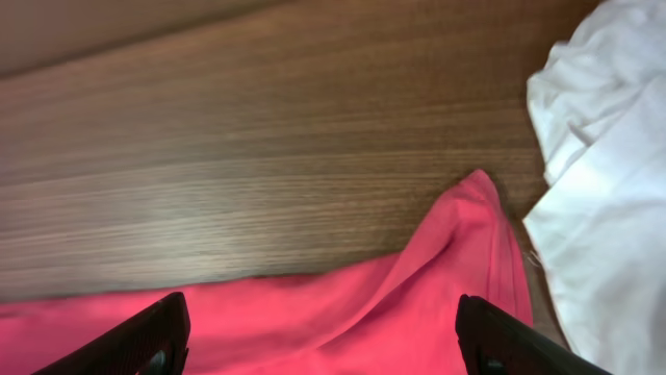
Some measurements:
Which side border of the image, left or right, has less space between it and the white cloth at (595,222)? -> right
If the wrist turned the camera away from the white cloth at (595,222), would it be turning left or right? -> left
